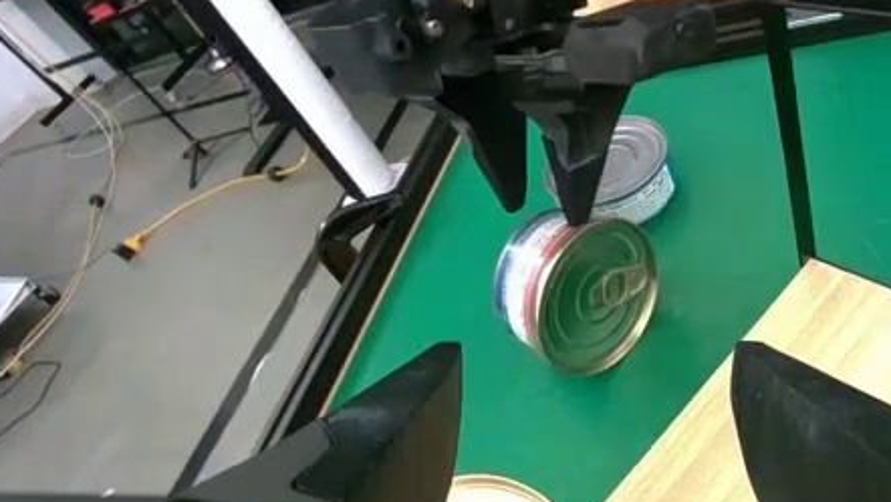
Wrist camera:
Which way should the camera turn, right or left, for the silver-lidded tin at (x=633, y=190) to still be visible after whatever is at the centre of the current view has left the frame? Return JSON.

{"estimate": "right"}

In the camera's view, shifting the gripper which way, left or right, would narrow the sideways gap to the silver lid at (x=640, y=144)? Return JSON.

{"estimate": "right"}

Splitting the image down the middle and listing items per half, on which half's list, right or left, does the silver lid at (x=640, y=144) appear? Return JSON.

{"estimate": "right"}

